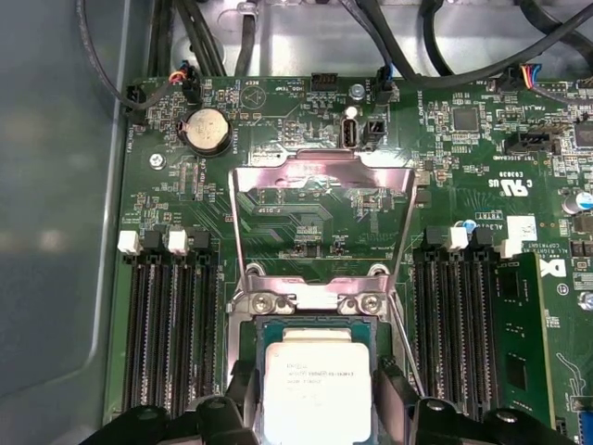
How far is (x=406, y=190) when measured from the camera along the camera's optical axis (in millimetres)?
169

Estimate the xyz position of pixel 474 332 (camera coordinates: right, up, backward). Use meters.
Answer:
(0.077, -0.045, -0.155)

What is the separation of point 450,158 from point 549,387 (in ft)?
0.328

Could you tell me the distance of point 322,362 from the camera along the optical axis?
149 millimetres

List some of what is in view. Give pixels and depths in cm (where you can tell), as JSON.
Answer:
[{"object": "cpu cover", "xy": [320, 171]}, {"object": "case wall", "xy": [56, 232], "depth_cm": 12.9}]

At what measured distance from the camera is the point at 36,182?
0.393ft

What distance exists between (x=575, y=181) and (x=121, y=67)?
0.724ft

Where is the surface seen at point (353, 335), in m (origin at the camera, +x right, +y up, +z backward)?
(0.025, -0.046, -0.154)

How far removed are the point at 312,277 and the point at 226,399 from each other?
0.068 m

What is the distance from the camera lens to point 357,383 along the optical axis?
0.147 m

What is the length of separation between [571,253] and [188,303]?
173mm

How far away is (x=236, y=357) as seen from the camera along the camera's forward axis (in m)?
0.159

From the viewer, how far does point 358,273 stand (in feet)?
0.537

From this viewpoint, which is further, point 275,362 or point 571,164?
point 571,164

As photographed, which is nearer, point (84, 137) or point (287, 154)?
point (84, 137)

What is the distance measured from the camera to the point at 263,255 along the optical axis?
0.166 metres

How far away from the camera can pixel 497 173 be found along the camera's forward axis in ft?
0.562
